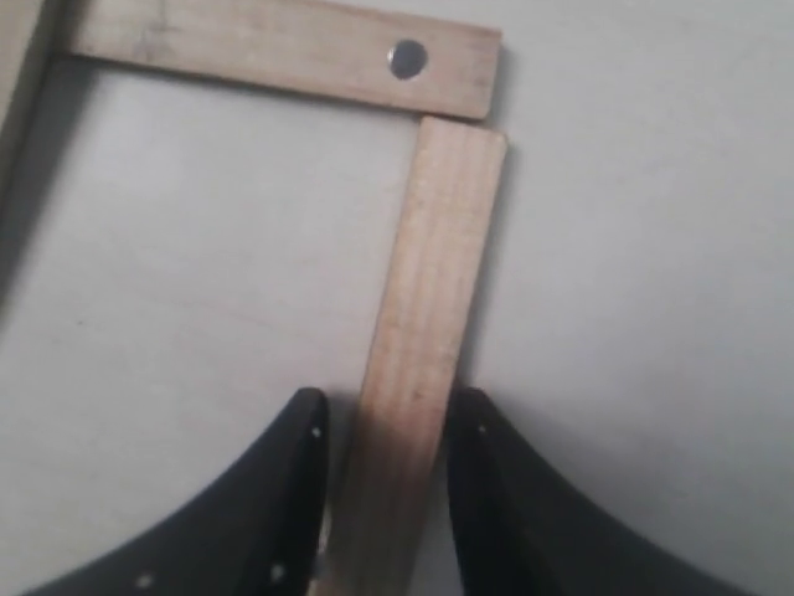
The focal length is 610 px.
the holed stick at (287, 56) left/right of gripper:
left
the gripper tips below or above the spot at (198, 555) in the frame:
above
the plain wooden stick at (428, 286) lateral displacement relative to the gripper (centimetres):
right by 0.7
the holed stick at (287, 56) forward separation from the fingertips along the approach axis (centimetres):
2.1
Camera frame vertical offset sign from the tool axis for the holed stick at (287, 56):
up
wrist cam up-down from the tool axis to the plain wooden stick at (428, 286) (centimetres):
up by 2.9
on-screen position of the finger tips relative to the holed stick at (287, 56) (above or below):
below
